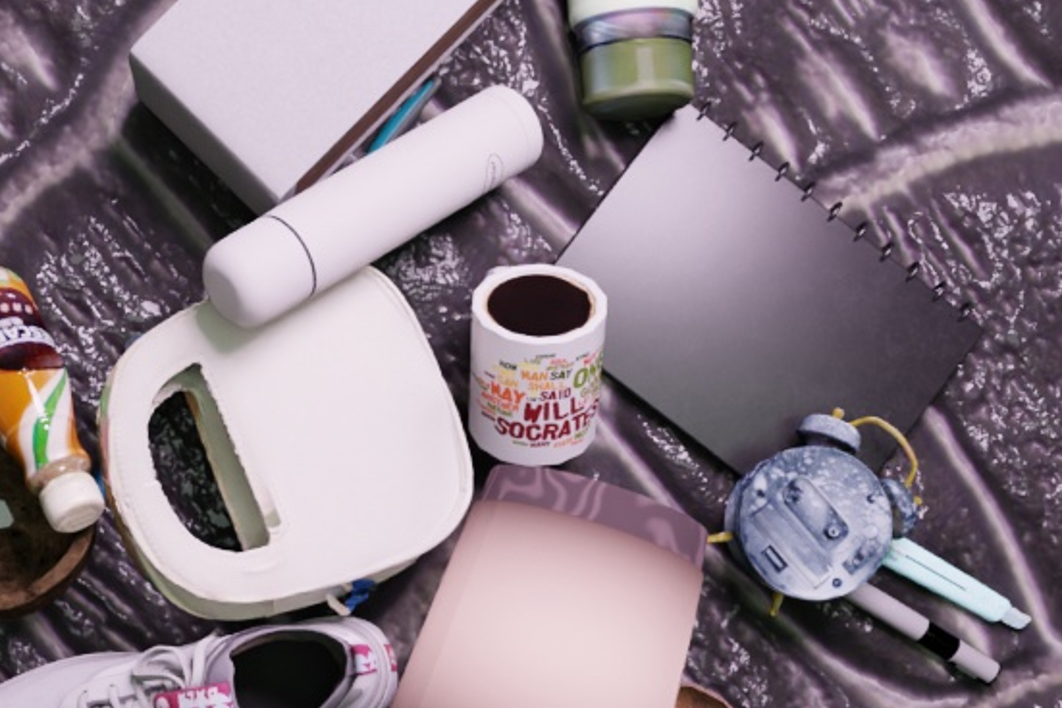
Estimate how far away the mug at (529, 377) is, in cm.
102.5
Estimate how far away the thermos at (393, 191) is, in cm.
98.9
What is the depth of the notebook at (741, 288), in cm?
106.8
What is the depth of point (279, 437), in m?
0.97
